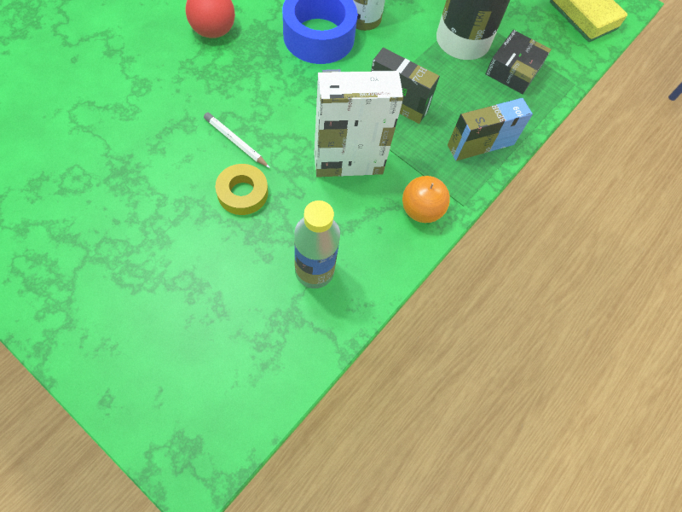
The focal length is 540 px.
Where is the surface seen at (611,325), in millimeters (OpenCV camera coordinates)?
(834, 214, 1663)

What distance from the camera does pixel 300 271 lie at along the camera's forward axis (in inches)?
25.14

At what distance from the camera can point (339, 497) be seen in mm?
1409

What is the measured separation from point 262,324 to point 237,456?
0.488 ft

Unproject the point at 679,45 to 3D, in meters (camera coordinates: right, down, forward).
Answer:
(1.371, -0.850, 2.185)

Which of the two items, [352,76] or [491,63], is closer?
[352,76]

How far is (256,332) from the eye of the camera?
0.641 meters

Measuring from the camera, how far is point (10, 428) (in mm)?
1417

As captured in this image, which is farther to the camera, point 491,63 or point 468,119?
point 491,63

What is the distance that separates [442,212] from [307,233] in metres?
0.208

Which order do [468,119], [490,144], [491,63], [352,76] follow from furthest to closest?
1. [491,63]
2. [490,144]
3. [468,119]
4. [352,76]

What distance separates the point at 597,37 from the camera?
878mm

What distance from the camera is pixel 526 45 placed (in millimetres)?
814

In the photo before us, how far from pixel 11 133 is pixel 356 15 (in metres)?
0.510

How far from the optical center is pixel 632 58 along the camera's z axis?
2136mm

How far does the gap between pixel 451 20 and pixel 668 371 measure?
1350 millimetres

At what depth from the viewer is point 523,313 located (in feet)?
5.438

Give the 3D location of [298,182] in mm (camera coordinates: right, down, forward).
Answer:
(-57, -100, 731)

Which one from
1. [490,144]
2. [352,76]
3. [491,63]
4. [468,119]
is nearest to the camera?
[352,76]

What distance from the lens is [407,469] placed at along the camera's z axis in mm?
1448

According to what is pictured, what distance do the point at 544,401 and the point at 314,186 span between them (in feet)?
3.771

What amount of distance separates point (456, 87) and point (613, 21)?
28.9 cm
